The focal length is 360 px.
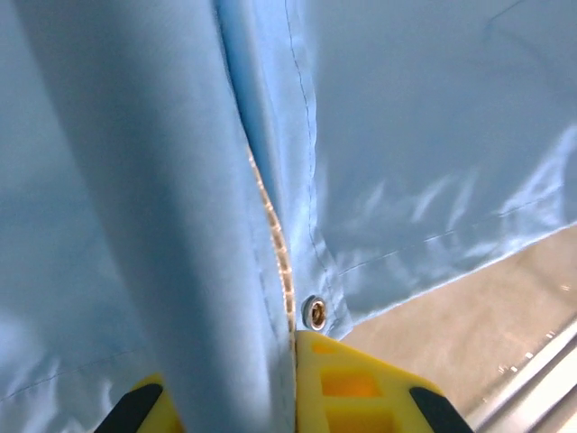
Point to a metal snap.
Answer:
(314, 312)

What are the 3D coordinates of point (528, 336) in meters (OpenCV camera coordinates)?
(0.149, 0.071, 0.212)

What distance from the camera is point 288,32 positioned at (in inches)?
5.99

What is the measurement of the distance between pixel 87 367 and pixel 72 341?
1.3 centimetres

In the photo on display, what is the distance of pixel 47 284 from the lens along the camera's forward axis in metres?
0.146

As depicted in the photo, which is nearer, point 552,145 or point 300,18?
point 300,18

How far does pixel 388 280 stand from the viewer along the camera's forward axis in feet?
0.583

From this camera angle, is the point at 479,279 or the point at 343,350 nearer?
the point at 343,350

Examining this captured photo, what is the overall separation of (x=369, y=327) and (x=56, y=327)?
0.459 ft

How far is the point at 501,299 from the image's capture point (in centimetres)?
20.2

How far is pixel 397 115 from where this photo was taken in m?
0.179

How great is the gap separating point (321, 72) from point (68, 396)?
7.09 inches

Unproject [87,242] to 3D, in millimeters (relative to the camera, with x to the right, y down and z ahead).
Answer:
(-83, 10, 149)

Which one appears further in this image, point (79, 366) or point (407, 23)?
point (407, 23)

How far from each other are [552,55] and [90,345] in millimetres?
285

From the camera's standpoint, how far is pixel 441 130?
0.615ft

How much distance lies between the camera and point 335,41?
16.4 centimetres

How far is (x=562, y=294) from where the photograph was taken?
22.0 cm
